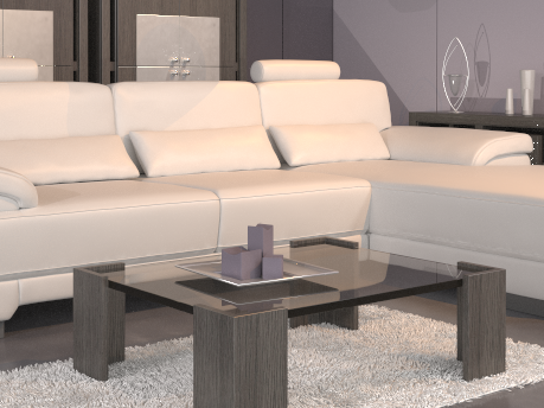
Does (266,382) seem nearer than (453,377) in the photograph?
Yes

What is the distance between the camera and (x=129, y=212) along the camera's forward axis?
11.0 feet

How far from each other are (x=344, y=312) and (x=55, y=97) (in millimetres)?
1408

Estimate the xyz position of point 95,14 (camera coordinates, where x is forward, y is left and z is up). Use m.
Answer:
(6.02, 1.03, 1.10)

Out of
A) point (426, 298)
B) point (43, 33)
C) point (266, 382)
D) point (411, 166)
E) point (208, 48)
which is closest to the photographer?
point (266, 382)

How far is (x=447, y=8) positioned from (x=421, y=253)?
3.29 metres

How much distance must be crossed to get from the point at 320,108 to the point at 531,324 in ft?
5.43

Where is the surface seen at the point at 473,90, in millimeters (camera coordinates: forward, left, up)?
(6704, -1279, 722)

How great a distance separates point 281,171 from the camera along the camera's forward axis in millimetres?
4271

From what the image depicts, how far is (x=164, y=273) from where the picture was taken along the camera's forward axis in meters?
2.79

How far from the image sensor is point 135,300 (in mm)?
3727

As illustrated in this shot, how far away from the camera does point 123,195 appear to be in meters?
3.41

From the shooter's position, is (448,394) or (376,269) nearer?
(448,394)

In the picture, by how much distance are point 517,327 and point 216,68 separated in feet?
11.6

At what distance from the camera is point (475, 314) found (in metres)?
2.77

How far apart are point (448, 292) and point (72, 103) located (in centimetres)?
156

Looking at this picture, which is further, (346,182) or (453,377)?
(346,182)

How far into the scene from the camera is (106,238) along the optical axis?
10.9ft

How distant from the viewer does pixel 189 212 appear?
351 cm

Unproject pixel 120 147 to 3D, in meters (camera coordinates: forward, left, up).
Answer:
(3.96, 0.57, 0.21)

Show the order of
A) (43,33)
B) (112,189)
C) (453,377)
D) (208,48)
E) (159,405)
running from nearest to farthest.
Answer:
(159,405), (453,377), (112,189), (43,33), (208,48)

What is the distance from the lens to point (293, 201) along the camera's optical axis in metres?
3.80

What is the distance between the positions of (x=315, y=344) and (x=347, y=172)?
4.13 feet
